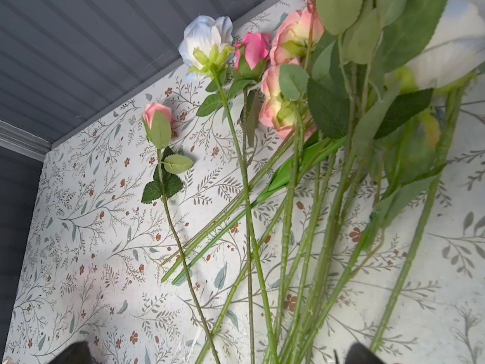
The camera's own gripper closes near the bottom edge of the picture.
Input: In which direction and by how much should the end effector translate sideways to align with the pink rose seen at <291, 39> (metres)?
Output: 0.082 m to the right.
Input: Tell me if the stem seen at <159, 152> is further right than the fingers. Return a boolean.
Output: False
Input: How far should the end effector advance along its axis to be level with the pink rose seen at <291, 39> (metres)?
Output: ~0.257 m.
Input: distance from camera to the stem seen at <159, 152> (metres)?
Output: ~0.412 m.
